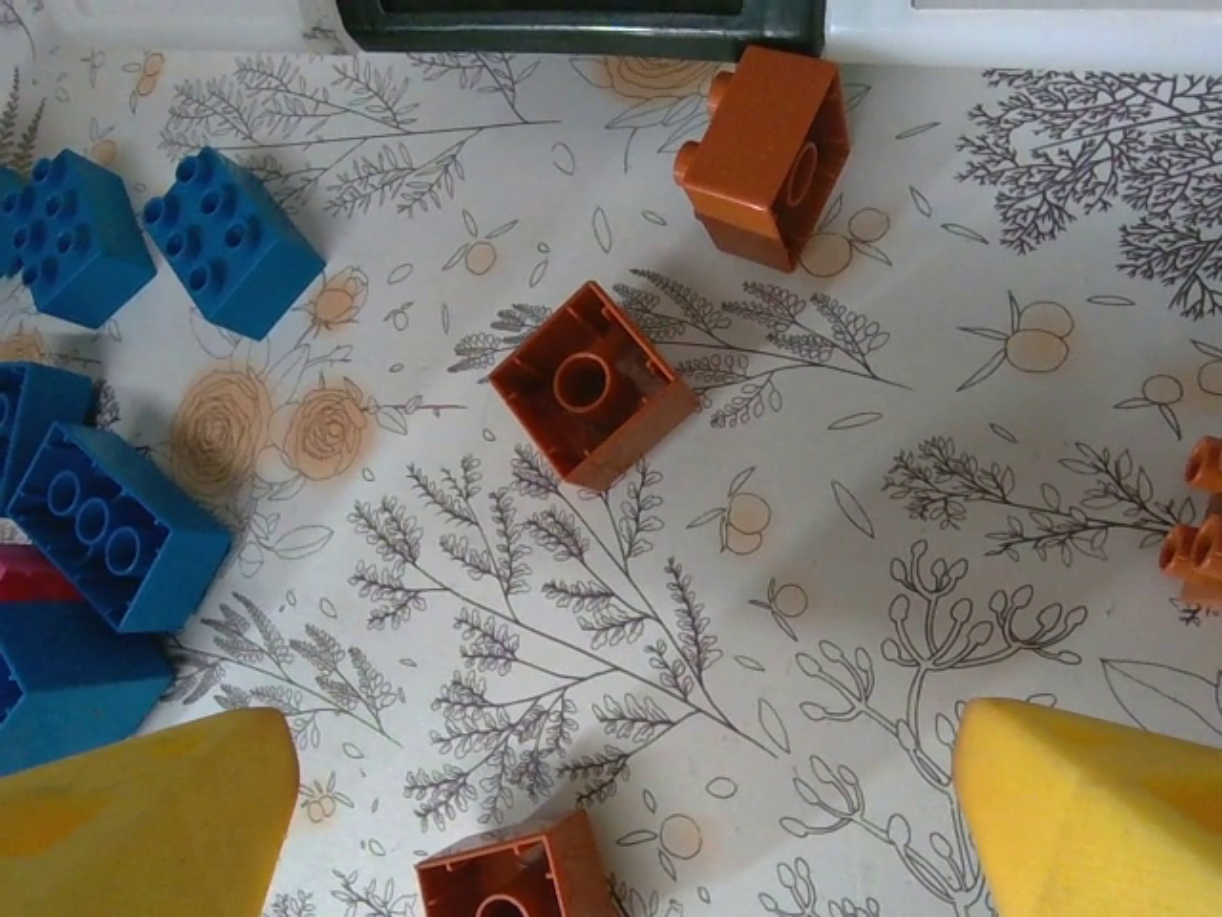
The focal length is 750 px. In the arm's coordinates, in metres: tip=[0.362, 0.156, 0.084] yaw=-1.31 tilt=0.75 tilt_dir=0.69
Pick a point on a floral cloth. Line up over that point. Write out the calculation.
Floral cloth: at (860, 535)
Going straight down, the gripper lands at: (742, 695)
Offset right in the picture: about 0.026 m
Offset up in the picture: about 0.032 m
Picture right, in the arm's axes = (cos(yaw), sin(yaw)) = (cos(-1.31), sin(-1.31)) = (0.258, -0.966)
Picture up, in the arm's axes = (-sin(yaw), cos(yaw)) = (0.966, 0.258)
Move = offset right * picture right + offset up * picture up = 0.026 * (0.258, -0.966) + 0.032 * (0.966, 0.258) = (0.038, -0.017) m
Target = tip + move = (0.362, 0.156) + (0.038, -0.017) = (0.400, 0.139) m
Distance to move = sqrt(0.038^2 + (-0.017)^2) = 0.042 m
Already lined up (within 0.02 m)? 0.042 >= 0.02, so no
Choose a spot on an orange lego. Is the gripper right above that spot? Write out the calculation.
Orange lego: at (589, 383)
Going straight down, the gripper lands at: (742, 695)
Offset right in the picture: about -0.028 m
Offset up in the picture: about 0.067 m
Picture right, in the arm's axes = (cos(yaw), sin(yaw)) = (cos(-1.31), sin(-1.31)) = (0.258, -0.966)
Picture up, in the arm's axes = (-sin(yaw), cos(yaw)) = (0.966, 0.258)
Move = offset right * picture right + offset up * picture up = -0.028 * (0.258, -0.966) + 0.067 * (0.966, 0.258) = (0.057, 0.044) m
Target = tip + move = (0.362, 0.156) + (0.057, 0.044) = (0.419, 0.200) m
Distance to move = sqrt(0.057^2 + 0.044^2) = 0.072 m
Lined up (within 0.02 m)? 0.072 >= 0.02, so no
